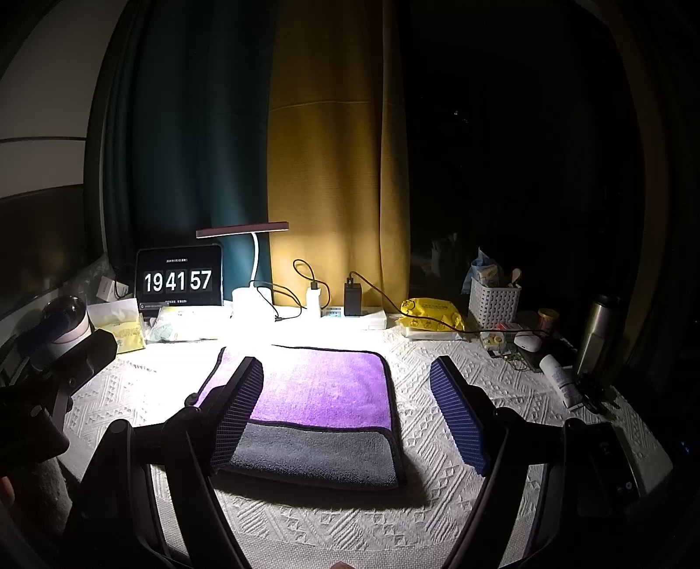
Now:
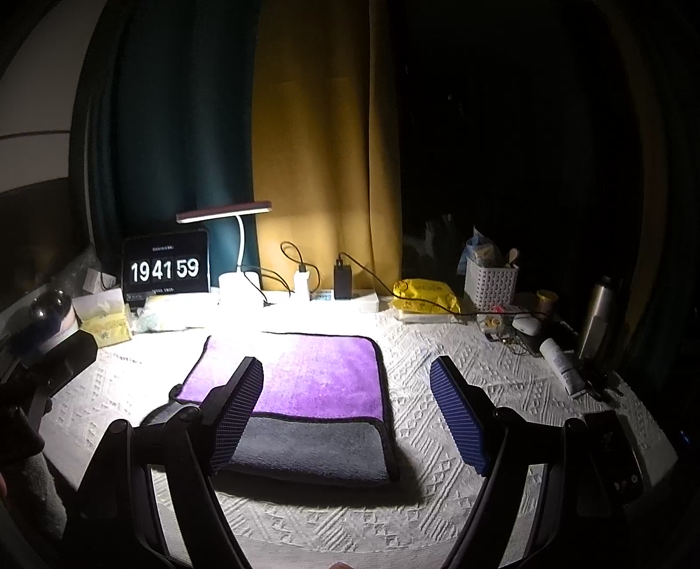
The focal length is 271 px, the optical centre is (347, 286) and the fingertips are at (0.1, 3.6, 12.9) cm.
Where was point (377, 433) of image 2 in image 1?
[386, 442]
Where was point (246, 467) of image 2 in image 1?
[264, 472]
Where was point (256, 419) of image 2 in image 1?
[271, 428]
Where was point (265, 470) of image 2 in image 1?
[282, 475]
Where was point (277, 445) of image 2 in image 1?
[293, 452]
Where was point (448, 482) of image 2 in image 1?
[451, 487]
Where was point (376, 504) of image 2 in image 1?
[385, 506]
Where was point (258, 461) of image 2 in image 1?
[275, 466]
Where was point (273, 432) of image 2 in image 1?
[288, 440]
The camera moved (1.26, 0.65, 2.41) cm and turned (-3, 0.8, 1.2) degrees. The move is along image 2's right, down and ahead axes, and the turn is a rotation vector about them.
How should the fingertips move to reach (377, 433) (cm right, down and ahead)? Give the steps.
Same point in image 1: (386, 442)
Lens distortion: too large to triangulate
Estimated depth ≈ 26.0 cm
Right of the camera ≈ 3.3 cm
Down from the camera ≈ 15.9 cm
Offset = (right, down, depth) - fingertips = (3.3, 15.9, 26.0) - (0.1, 3.6, 12.9) = (3.2, 12.3, 13.1) cm
Between the fingers? no
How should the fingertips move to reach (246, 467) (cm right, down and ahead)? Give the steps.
Same point in image 1: (264, 472)
Lens distortion: too large to triangulate
Estimated depth ≈ 20.8 cm
Right of the camera ≈ -9.9 cm
Down from the camera ≈ 17.8 cm
Offset = (right, down, depth) - fingertips = (-9.9, 17.8, 20.8) - (0.1, 3.6, 12.9) = (-10.0, 14.2, 7.9) cm
Between the fingers? no
